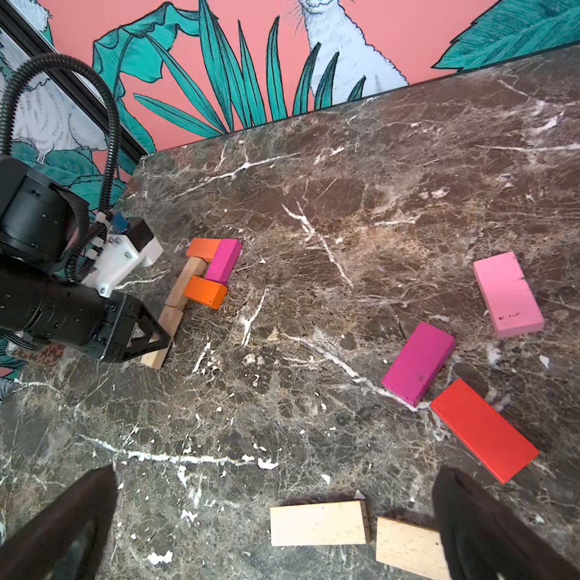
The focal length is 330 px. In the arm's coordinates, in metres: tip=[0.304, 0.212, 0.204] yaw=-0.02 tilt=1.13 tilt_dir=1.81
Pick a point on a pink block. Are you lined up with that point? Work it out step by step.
Pink block: pixel (515, 312)
Where the gripper would land if lowered straight down: (396, 516)
Error right in the image ≈ 0.113 m
Error up in the image ≈ 0.118 m
Image right, in the arm's axes = (cos(yaw), sin(yaw)) = (cos(-0.02), sin(-0.02)) = (1.000, -0.020)
Image up, in the arm's axes = (-sin(yaw), cos(yaw)) = (0.020, 1.000)
Move = error right × image right + error up × image up = 0.113 × (1.000, -0.020) + 0.118 × (0.020, 1.000) = (0.115, 0.116) m
Target = tip + move = (0.304, 0.212) + (0.115, 0.116) = (0.419, 0.328) m
Distance to move = √(0.115² + 0.116²) = 0.163 m
Lined up (within 0.02 m)? 0.163 ≥ 0.02, so no
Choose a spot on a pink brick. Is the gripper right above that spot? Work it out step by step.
Pink brick: pixel (228, 250)
Where the gripper would land if lowered straight down: (396, 516)
Error right in the image ≈ -0.158 m
Error up in the image ≈ 0.283 m
Image right, in the arm's axes = (cos(yaw), sin(yaw)) = (cos(-0.02), sin(-0.02)) = (1.000, -0.020)
Image up, in the arm's axes = (-sin(yaw), cos(yaw)) = (0.020, 1.000)
Move = error right × image right + error up × image up = -0.158 × (1.000, -0.020) + 0.283 × (0.020, 1.000) = (-0.152, 0.286) m
Target = tip + move = (0.304, 0.212) + (-0.152, 0.286) = (0.152, 0.498) m
Distance to move = √((-0.152)² + 0.286²) = 0.324 m
Lined up (within 0.02 m)? 0.324 ≥ 0.02, so no
